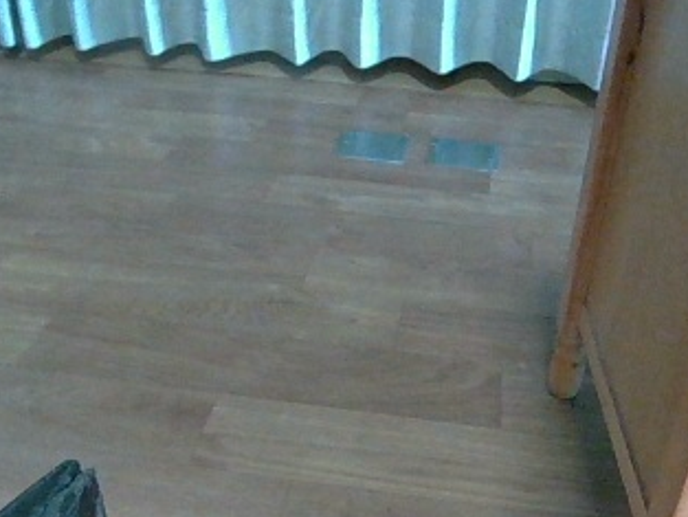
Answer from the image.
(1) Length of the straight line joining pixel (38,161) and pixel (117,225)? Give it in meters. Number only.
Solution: 0.321
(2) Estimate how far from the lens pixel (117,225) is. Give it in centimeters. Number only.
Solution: 134.9
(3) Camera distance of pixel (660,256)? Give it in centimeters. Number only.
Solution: 63.5
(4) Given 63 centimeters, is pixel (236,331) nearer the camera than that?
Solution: no
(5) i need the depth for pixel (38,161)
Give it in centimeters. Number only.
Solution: 157.4
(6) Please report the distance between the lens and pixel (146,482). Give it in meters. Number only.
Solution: 0.852
